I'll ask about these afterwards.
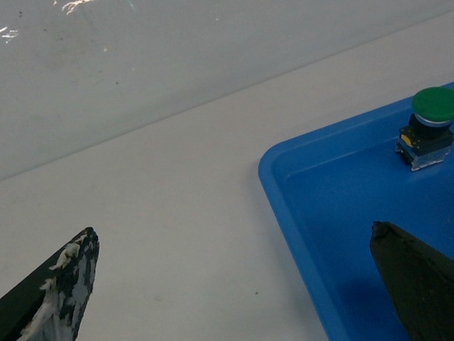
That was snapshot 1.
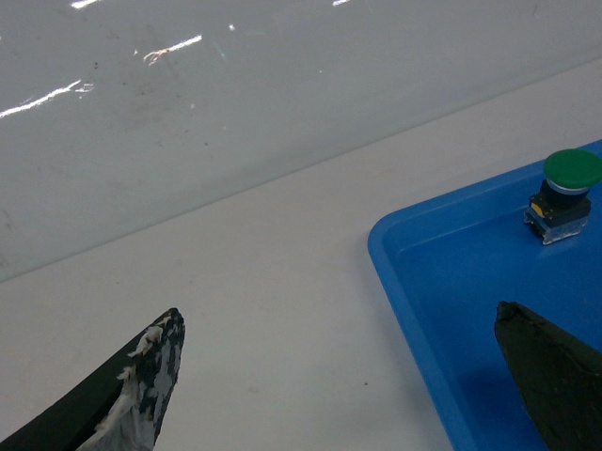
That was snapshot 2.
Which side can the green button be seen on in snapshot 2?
Right.
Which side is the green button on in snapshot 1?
Right.
